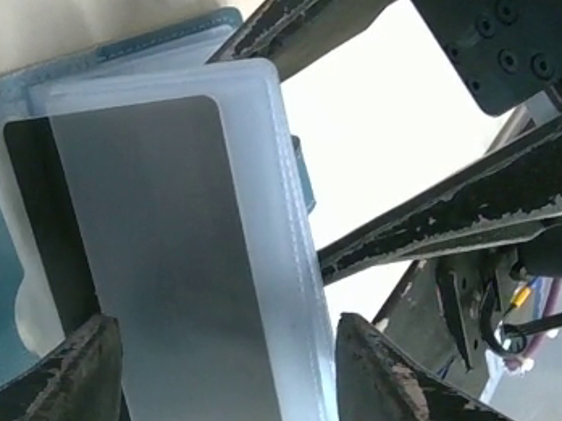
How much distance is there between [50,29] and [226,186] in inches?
2.54

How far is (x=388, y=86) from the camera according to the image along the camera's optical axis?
1.002 feet

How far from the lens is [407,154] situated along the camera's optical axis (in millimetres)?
322

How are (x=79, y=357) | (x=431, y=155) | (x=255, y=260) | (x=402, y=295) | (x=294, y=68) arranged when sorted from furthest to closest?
(x=431, y=155) → (x=402, y=295) → (x=294, y=68) → (x=255, y=260) → (x=79, y=357)

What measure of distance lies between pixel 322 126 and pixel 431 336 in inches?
5.60

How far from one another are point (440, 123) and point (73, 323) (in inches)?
9.40

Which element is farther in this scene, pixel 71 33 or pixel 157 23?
pixel 157 23

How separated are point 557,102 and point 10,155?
0.123 m

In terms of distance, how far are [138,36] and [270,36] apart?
0.056 m

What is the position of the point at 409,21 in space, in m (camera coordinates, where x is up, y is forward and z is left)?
(0.084, 0.320, -0.056)

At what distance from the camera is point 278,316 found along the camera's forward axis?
5.42 inches

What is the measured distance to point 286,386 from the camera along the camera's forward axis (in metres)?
0.142

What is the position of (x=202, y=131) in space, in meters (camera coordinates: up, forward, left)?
(0.015, 0.132, 0.015)

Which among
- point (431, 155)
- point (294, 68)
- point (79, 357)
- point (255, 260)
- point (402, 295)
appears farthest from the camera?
point (431, 155)

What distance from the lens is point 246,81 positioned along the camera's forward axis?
0.127 m

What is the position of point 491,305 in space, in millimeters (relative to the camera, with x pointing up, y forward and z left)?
(-53, 393, -116)

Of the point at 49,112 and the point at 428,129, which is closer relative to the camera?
the point at 49,112

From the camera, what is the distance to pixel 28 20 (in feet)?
0.514

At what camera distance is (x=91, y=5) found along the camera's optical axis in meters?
0.172

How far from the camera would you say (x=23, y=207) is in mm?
152

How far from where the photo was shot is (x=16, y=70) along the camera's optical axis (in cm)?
15.4

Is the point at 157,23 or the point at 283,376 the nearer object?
the point at 283,376
